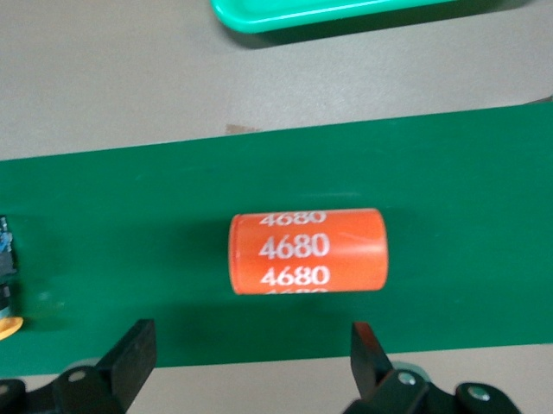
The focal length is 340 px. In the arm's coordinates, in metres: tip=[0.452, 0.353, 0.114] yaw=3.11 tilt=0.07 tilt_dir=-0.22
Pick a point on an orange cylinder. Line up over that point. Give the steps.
Orange cylinder: at (308, 251)
Spot straight below the gripper: (266, 294)
Offset right in the image ≈ 0.026 m
Offset up in the image ≈ 0.038 m
Image right, in the arm's axes = (cos(yaw), sin(yaw)) = (cos(3.11), sin(3.11)) = (-1.000, 0.032)
Image up, in the arm's axes = (-sin(yaw), cos(yaw)) = (-0.032, -1.000)
Move = offset right · image right + offset up · image up = 0.026 · (-1.000, 0.032) + 0.038 · (-0.032, -1.000) = (-0.027, -0.037) m
Target = tip + move = (0.452, 0.353) + (-0.027, -0.037) = (0.425, 0.316) m
Length of the move = √((-0.027)² + (-0.037)²) = 0.046 m
Lined up already (within 0.02 m)? 0.046 ≥ 0.02, so no
